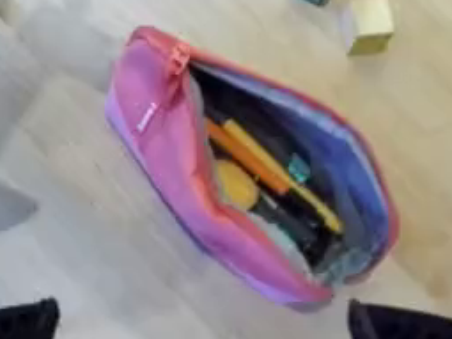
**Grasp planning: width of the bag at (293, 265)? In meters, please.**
0.11

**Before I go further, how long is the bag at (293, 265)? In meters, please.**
0.22

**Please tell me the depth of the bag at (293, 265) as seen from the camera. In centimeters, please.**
39

